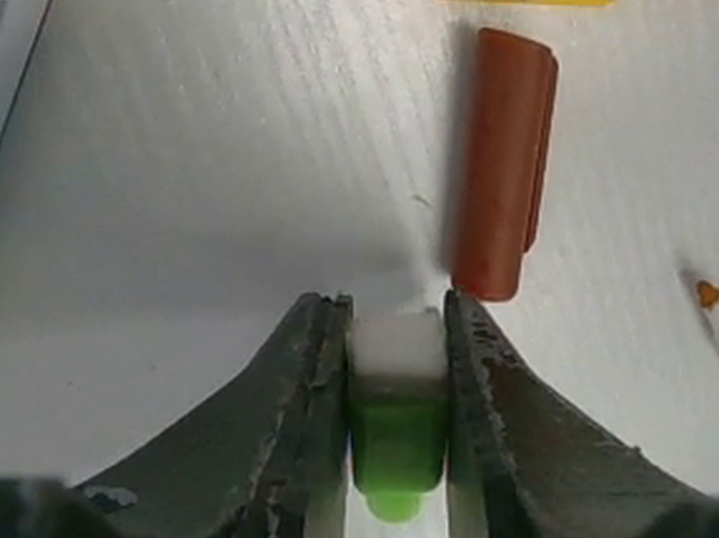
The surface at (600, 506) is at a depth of 7 centimeters.
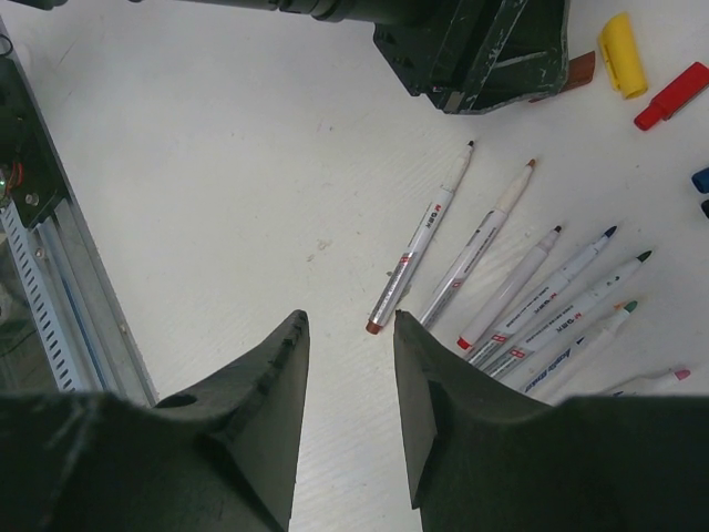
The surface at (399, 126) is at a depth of 28 centimeters.
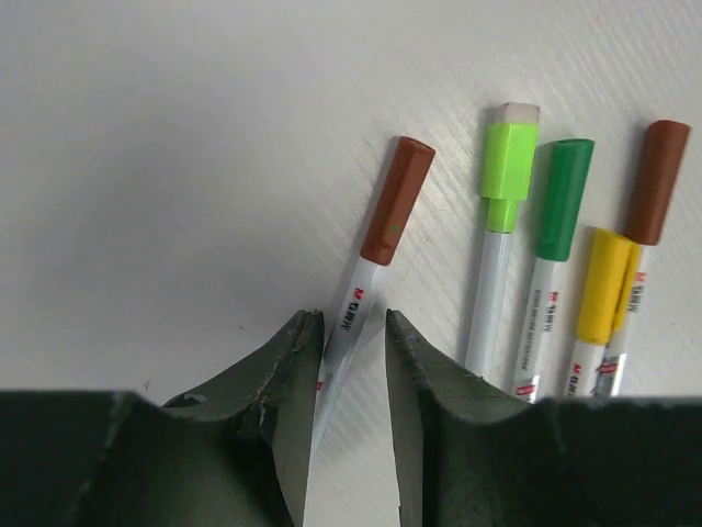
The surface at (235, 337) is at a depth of 15 centimeters.
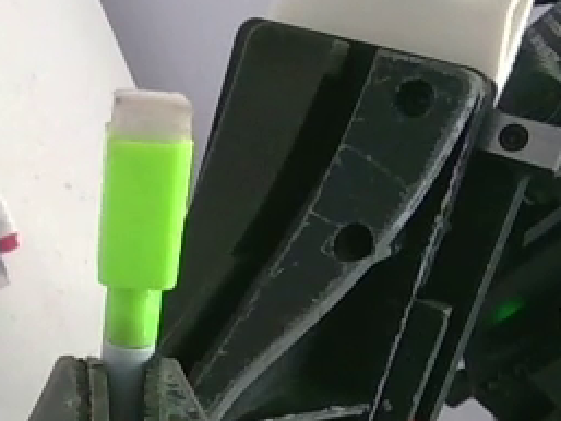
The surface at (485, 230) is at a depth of 20 centimeters.
